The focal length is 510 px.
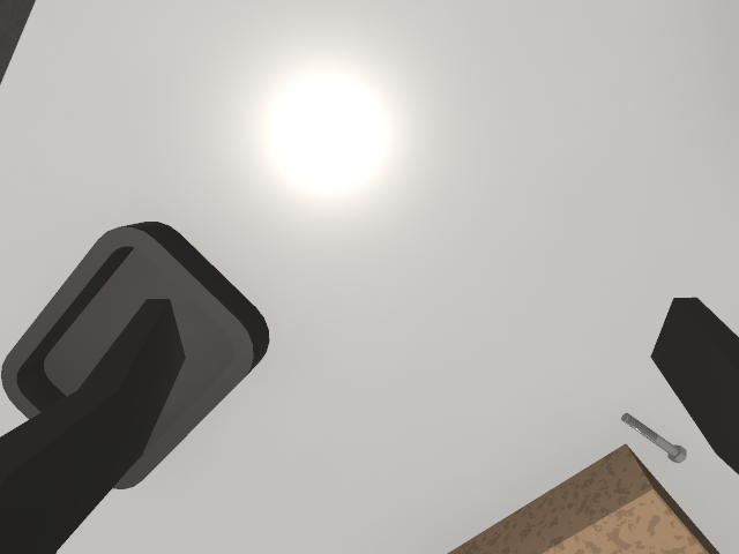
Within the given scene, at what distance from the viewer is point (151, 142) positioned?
0.710 feet

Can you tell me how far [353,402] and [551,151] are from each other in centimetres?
13.3

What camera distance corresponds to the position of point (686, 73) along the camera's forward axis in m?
0.180

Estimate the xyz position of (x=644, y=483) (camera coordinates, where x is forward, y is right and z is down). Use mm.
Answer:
(188, 101, 76)

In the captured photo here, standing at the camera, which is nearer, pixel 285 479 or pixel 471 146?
pixel 471 146

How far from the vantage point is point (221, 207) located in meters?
0.218

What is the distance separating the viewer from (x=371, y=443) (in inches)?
9.12

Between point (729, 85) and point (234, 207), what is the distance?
0.190m

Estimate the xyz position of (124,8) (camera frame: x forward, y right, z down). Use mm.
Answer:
(206, -99, -108)

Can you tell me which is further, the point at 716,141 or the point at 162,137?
the point at 162,137

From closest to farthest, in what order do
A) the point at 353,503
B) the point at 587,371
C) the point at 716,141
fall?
the point at 716,141 < the point at 587,371 < the point at 353,503

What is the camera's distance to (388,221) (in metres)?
0.208

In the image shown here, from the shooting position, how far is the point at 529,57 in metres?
0.187

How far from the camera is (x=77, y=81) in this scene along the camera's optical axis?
21.6 cm

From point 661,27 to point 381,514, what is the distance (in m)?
0.228

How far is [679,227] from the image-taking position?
19.1 centimetres

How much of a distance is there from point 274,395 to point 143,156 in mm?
119
